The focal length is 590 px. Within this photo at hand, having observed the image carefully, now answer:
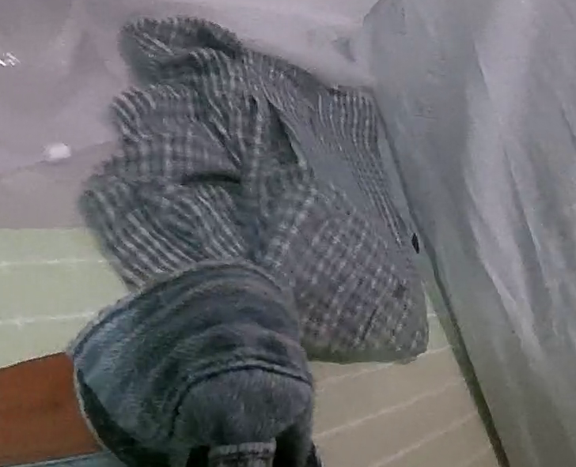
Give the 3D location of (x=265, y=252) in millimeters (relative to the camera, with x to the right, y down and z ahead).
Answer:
(-16, 13, 418)

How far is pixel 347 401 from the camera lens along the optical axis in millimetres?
471

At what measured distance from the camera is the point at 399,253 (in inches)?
21.19

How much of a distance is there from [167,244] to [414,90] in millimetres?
393

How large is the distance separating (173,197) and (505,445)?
0.404m

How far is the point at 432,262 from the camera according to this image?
24.93 inches

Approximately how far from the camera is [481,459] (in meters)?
0.548

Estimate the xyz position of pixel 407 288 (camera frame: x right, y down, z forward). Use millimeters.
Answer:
(109, 49, 536)

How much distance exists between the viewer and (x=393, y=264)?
0.522 meters

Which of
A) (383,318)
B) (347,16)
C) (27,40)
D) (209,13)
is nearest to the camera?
(27,40)

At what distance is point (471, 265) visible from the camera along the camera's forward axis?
591 millimetres

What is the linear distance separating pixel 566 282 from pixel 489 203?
0.117m

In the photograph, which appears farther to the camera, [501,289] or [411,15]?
[411,15]

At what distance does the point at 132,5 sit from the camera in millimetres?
528

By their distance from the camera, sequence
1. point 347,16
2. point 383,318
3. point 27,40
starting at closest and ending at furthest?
point 27,40 → point 383,318 → point 347,16

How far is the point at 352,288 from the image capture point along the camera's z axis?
0.485m

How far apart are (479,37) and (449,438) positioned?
0.420m

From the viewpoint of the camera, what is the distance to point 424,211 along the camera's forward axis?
25.35 inches

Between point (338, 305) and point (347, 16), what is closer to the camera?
point (338, 305)

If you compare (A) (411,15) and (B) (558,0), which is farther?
(A) (411,15)

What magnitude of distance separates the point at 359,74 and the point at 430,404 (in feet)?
1.380

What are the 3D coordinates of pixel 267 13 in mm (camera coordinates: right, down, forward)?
(-21, -269, 694)

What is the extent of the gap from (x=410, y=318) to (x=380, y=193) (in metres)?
0.199
